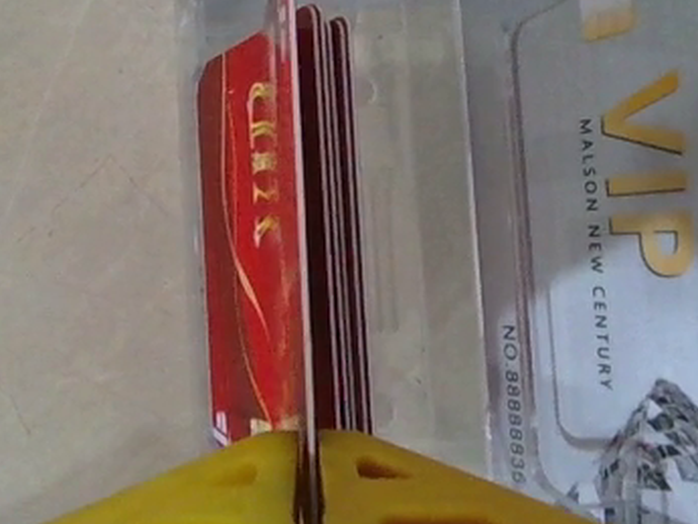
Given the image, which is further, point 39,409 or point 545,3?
point 39,409

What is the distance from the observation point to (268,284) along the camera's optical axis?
0.140 meters

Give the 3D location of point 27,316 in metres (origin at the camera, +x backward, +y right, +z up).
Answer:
(-0.168, -0.069, -0.012)

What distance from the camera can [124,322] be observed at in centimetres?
17.1

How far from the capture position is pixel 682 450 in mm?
108

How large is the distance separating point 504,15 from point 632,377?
0.057 m

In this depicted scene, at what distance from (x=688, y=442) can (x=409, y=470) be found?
0.146ft

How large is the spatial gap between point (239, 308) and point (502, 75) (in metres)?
0.064

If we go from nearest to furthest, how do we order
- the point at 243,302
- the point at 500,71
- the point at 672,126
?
the point at 672,126
the point at 500,71
the point at 243,302

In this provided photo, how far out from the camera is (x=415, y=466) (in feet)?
0.273

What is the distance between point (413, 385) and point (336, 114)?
0.076m

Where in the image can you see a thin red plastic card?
[296,215]

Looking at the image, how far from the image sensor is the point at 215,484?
80 mm

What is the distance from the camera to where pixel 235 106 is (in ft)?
0.481

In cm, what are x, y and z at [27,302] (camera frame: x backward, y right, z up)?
(-16.7, -6.9, -0.9)

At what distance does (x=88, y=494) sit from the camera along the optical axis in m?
0.171

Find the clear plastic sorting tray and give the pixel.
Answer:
(397, 96)

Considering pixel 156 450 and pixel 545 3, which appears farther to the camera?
pixel 156 450

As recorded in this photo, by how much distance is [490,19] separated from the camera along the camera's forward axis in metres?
0.125
